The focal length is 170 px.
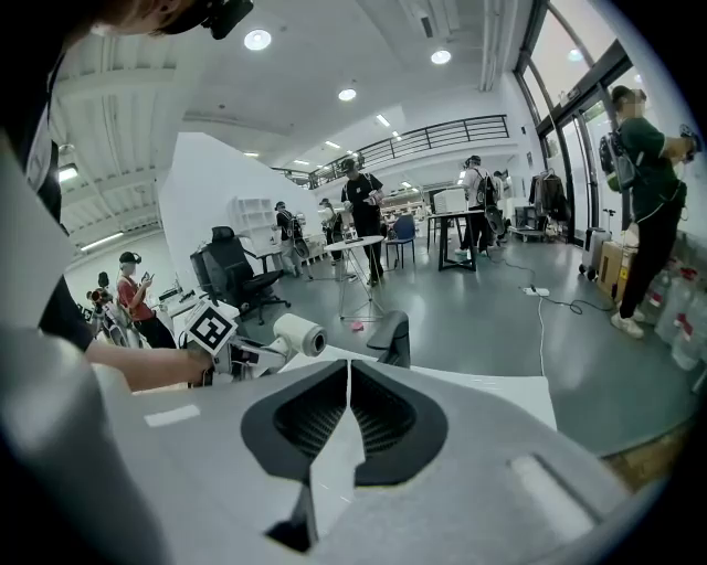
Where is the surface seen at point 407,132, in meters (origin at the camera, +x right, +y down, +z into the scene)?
(1.775, -4.741, 4.262)

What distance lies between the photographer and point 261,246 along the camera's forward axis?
3355 millimetres

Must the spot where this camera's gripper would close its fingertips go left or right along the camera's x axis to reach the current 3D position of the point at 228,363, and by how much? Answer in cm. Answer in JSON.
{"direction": "left", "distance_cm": 20.0}

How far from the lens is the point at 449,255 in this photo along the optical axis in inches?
103.33

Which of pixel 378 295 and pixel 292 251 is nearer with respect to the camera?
pixel 378 295

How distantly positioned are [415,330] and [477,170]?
252.3 centimetres

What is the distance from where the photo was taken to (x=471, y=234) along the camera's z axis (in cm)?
170.6

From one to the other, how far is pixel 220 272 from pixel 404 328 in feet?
7.268

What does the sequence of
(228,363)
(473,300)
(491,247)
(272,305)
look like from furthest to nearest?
(491,247), (272,305), (473,300), (228,363)

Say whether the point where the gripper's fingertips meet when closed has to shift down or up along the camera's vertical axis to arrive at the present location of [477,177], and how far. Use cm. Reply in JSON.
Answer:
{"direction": "up", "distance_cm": 153.3}

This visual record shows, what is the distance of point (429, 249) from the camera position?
3166mm

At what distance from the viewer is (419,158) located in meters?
4.344

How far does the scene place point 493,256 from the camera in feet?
6.997

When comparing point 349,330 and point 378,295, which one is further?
point 378,295

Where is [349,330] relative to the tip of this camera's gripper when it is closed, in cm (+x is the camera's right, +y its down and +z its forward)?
(-1.6, 36.0, 117.9)

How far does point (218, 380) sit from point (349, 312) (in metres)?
1.353

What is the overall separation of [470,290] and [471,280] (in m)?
0.253

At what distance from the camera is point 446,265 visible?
6.706ft

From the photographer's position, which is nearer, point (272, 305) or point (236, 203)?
point (272, 305)

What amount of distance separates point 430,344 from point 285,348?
0.939 metres

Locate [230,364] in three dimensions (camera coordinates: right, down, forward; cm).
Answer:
(-20.4, 14.5, 22.4)

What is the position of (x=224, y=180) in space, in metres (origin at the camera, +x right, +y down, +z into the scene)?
(-2.590, -1.993, 2.604)

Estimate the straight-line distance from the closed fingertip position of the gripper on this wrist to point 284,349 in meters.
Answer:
0.278

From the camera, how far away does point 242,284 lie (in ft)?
5.335

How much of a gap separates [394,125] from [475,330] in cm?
680.9

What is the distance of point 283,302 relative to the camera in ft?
6.407

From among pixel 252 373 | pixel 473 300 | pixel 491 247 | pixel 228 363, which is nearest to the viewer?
pixel 228 363
